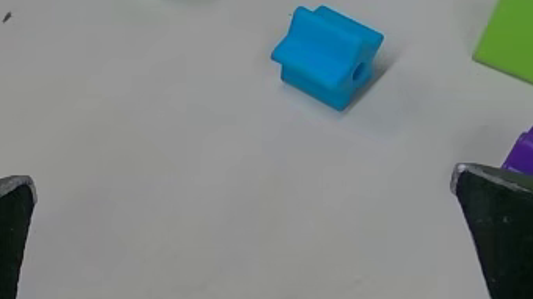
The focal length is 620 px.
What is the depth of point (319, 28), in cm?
23.2
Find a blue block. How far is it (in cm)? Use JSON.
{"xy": [323, 55], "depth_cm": 23.2}
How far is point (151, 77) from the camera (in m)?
0.27
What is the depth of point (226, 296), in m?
0.20
